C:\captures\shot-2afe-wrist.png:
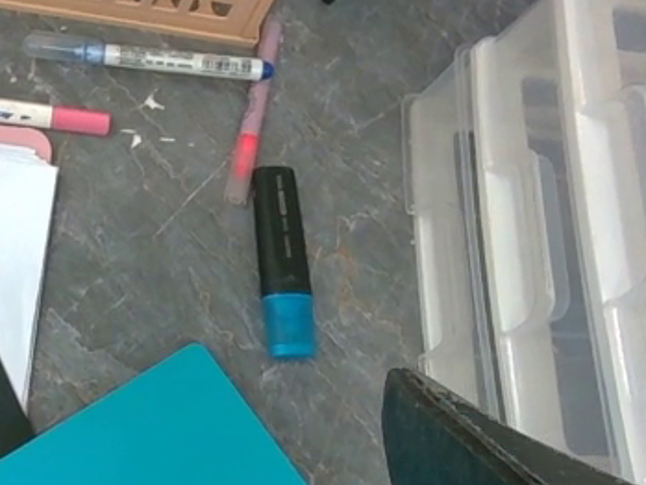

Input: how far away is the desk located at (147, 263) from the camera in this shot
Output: That's 0.408 metres.
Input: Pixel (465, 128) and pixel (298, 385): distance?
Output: Roughly 0.158 metres.
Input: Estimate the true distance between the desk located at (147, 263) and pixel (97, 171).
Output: Estimated: 0.056 metres.
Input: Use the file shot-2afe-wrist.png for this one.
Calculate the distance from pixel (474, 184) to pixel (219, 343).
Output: 0.152 metres or so.
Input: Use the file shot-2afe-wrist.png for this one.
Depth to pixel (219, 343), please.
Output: Estimated at 0.411 metres.
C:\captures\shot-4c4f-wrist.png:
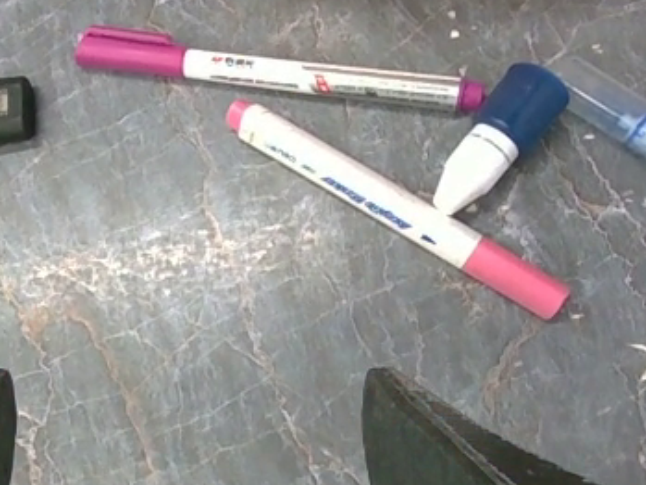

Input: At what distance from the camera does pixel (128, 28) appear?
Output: That's 0.292 metres.
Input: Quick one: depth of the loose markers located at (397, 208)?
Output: 0.262 metres or so.
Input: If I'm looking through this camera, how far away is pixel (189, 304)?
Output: It's roughly 0.267 metres from the lens.
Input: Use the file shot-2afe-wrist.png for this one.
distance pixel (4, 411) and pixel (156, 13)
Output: 0.228 metres or so.
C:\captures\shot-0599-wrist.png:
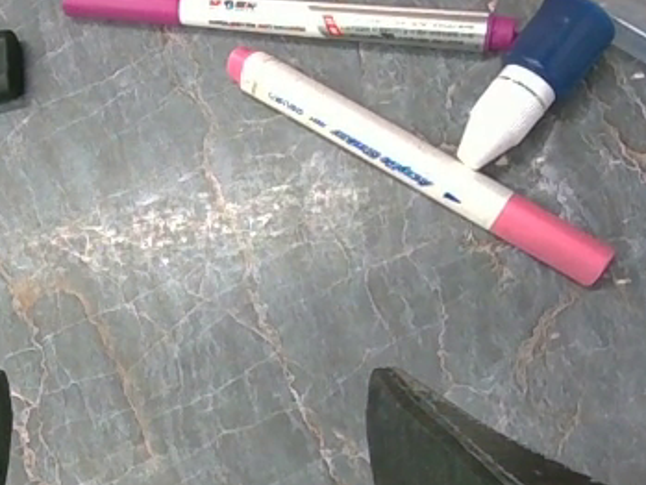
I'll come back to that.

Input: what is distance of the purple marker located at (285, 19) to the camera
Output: About 0.248 metres.
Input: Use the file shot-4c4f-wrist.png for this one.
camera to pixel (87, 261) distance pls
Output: Pixel (87, 261) sits about 0.272 metres away.
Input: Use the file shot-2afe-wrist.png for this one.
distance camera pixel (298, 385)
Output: It's roughly 0.421 metres from the lens.
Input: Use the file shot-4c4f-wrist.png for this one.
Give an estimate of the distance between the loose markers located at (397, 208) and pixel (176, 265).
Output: Approximately 0.075 metres.
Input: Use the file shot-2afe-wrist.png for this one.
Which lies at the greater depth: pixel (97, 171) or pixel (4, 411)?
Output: Pixel (97, 171) is more distant.
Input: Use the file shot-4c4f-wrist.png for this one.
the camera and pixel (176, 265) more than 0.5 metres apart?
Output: Nope
